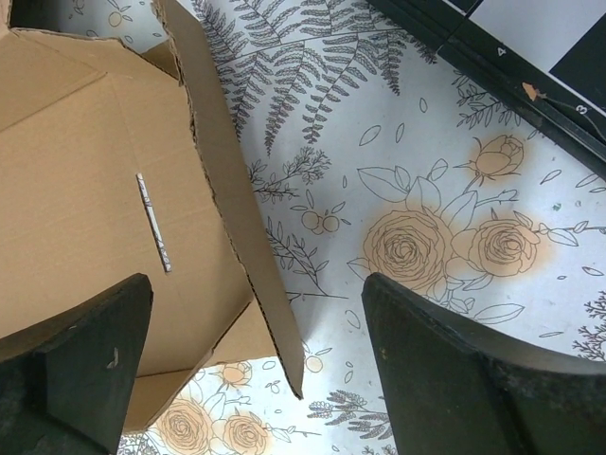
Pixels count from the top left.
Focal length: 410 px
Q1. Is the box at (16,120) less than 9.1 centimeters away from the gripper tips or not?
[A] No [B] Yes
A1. A

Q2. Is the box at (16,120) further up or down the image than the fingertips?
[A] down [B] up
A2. B

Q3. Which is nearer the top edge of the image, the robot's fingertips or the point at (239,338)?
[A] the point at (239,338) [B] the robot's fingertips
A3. B

